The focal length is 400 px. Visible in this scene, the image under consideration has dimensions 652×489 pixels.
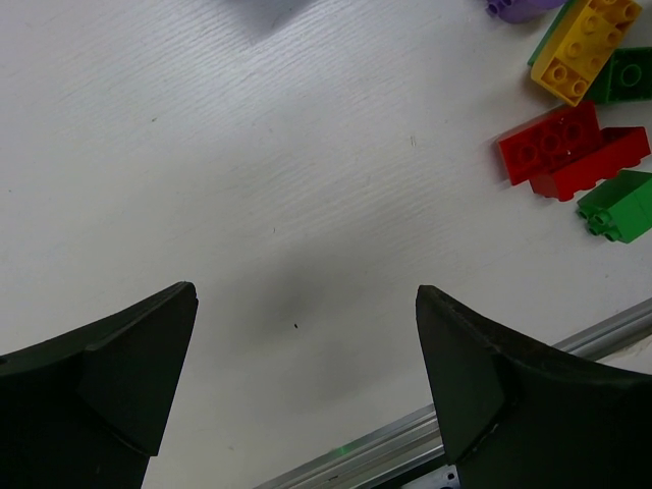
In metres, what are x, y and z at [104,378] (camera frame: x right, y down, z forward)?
(-0.048, 0.029, 0.089)

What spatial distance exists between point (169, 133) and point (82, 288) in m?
0.129

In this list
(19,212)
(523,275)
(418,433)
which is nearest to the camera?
(19,212)

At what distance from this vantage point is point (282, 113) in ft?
0.861

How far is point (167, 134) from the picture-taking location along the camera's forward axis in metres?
0.262

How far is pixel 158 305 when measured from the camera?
11.9 cm

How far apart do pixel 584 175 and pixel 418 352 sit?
0.565 feet

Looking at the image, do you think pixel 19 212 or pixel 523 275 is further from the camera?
pixel 523 275

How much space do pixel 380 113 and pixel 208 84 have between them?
0.114 metres

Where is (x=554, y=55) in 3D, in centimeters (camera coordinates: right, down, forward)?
(14.2, -11.6, 23.7)

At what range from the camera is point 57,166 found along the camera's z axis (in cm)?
26.2

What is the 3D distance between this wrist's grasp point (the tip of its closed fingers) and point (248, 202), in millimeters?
143

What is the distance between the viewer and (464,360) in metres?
0.100

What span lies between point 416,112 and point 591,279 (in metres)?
0.194

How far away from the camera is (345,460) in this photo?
0.345m

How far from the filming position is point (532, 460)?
7.1cm

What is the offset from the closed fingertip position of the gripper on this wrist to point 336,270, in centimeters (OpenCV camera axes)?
(1.9, 0.0, 14.6)

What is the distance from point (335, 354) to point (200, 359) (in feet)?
0.344

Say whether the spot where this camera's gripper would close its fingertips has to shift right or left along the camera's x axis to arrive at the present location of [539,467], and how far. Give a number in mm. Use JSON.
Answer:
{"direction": "right", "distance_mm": 44}

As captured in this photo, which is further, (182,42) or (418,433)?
(418,433)

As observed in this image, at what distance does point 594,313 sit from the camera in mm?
320

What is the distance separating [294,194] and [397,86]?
0.099 meters

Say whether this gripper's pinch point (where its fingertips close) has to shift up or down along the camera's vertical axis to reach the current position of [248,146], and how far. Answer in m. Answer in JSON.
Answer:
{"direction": "up", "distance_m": 0.085}

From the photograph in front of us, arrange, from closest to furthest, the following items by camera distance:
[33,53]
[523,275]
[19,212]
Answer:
[33,53], [19,212], [523,275]

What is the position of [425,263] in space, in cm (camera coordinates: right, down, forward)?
(8.0, 1.1, 29.8)

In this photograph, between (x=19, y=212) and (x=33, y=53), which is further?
(x=19, y=212)

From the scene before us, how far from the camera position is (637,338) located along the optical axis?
0.329 meters
